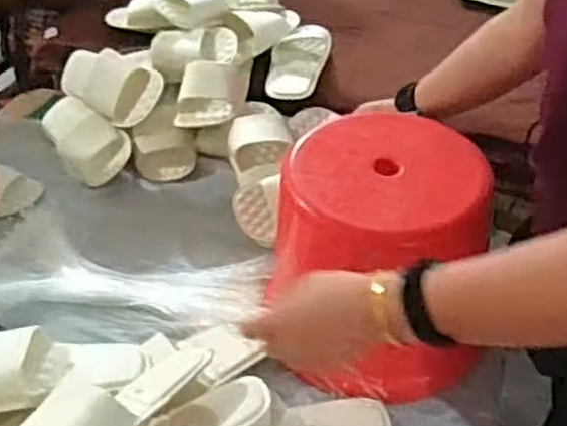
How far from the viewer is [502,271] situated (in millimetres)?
562

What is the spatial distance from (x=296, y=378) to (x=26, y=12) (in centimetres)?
109.6

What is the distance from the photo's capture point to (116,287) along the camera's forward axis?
107.7 centimetres

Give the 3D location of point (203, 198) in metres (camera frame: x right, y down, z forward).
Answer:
(-0.124, -0.025, 1.228)

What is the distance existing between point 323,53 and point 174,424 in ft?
2.284

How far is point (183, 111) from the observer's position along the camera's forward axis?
1.199 meters

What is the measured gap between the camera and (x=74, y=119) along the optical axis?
4.189ft

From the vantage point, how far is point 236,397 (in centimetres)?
83.0

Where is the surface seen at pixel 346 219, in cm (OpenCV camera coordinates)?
(7.0, 0.5, 85.9)

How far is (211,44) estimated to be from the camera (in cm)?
125.4

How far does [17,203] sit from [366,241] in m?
0.576

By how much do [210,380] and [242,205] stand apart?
0.283 metres

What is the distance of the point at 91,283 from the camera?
3.519 feet

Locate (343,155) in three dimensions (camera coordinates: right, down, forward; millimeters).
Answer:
(71, -68, 904)

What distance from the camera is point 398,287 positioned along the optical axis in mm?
605

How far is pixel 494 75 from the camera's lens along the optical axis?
35.82 inches
